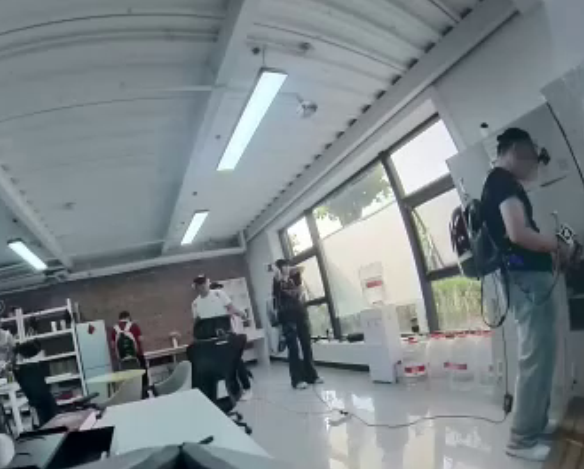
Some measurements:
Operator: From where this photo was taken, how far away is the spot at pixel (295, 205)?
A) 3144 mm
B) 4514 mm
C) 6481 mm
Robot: B
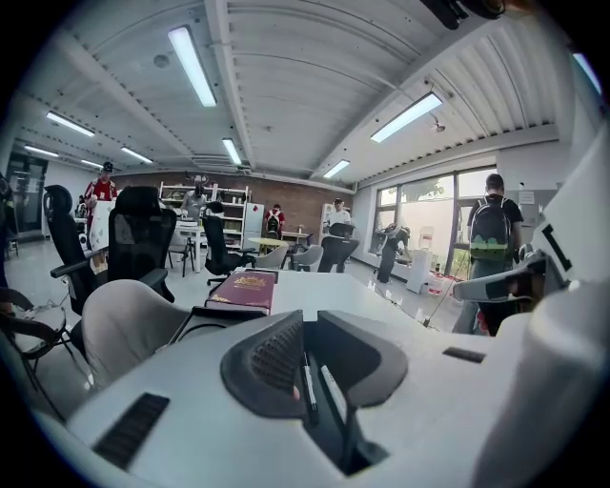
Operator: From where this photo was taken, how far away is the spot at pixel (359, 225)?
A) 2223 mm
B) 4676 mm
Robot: B
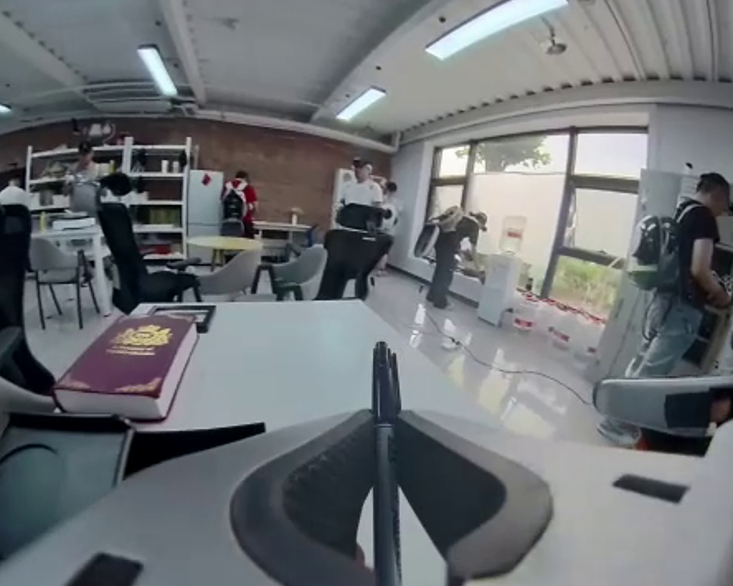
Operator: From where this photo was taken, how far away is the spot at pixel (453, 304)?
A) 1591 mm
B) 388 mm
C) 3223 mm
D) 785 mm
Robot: C
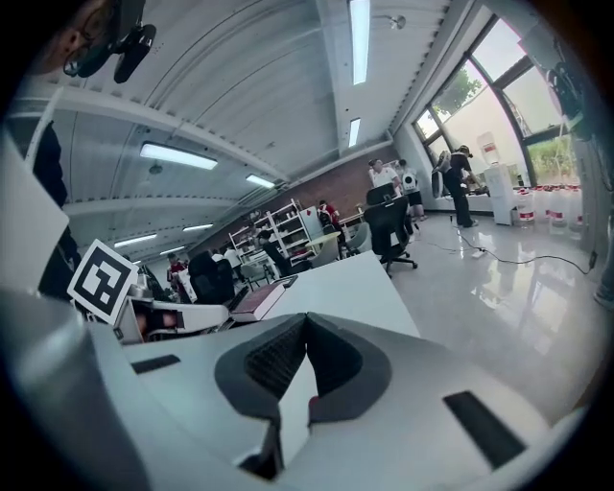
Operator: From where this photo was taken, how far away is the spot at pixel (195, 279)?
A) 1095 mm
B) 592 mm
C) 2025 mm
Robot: A
